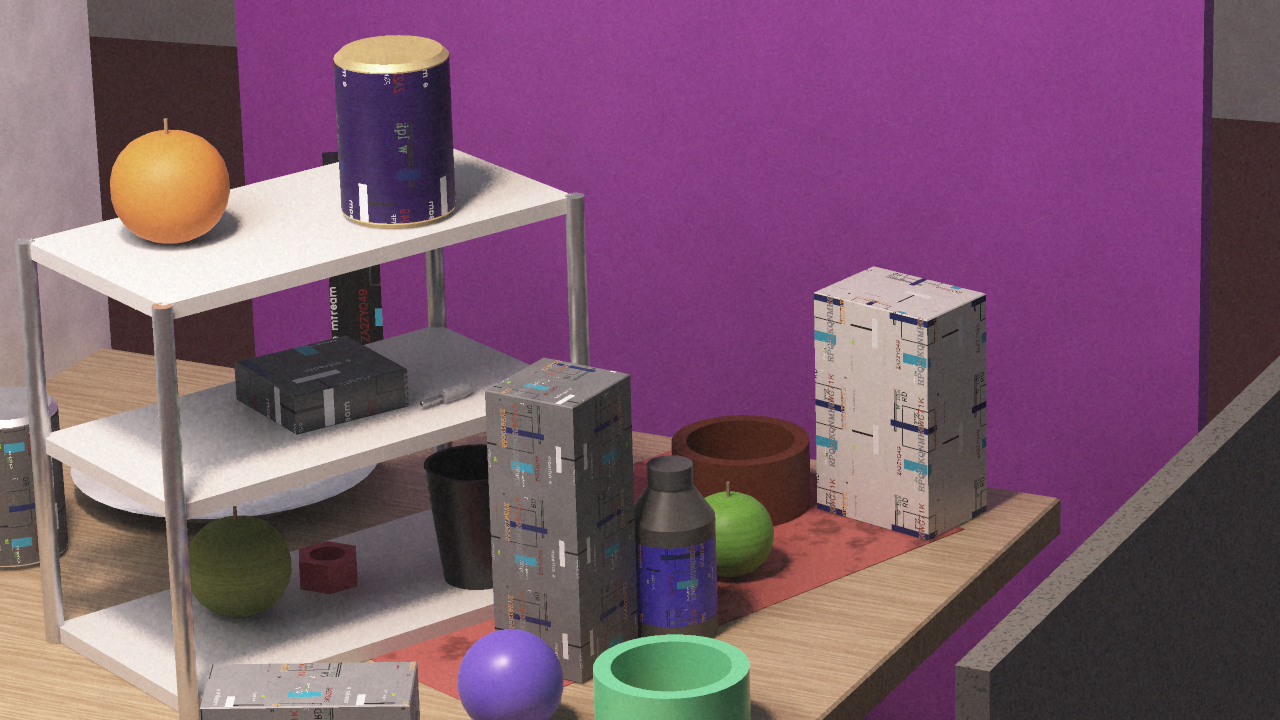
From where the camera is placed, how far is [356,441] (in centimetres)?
304.5

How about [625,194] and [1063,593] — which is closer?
[1063,593]

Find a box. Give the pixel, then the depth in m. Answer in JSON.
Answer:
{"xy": [563, 509], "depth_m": 2.993}

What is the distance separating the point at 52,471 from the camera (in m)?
3.08

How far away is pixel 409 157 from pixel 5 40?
0.57 metres

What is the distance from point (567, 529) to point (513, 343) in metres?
0.79

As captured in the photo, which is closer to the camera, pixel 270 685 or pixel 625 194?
pixel 270 685

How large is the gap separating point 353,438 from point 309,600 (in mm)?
148

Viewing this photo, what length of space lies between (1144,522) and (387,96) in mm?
601

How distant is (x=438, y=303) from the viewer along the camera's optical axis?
127.46 inches

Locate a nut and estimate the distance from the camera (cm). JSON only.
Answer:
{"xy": [328, 567], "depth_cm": 314.5}

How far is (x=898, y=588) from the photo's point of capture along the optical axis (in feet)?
10.38

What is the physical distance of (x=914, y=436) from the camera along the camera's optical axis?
321.8 centimetres

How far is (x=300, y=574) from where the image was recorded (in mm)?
3156

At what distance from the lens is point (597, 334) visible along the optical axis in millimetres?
3739

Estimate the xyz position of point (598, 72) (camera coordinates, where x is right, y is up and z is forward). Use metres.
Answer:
(-0.032, 0.223, 3.660)

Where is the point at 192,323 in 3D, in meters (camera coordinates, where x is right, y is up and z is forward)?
(-0.565, 0.046, 5.951)

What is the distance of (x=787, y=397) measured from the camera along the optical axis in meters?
3.68

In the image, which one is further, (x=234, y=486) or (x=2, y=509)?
(x=2, y=509)
